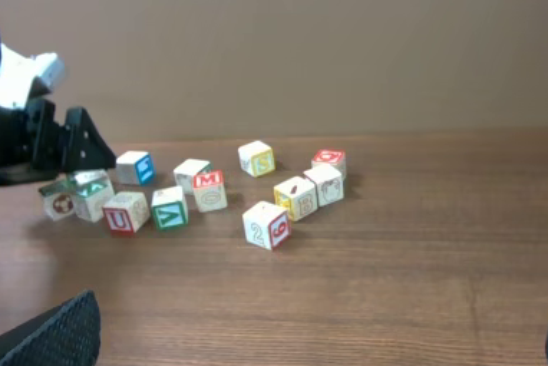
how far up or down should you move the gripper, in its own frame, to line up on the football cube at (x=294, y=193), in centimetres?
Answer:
down 15.2 cm
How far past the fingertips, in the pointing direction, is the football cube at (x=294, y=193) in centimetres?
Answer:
~32.0 cm
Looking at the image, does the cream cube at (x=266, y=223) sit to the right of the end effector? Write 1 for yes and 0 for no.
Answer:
0
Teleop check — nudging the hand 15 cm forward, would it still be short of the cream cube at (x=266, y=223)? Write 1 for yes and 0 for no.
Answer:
1
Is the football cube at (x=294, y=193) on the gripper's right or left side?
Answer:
left
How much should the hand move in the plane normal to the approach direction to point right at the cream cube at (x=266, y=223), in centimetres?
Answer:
left 5.3 cm, down 15.7 cm
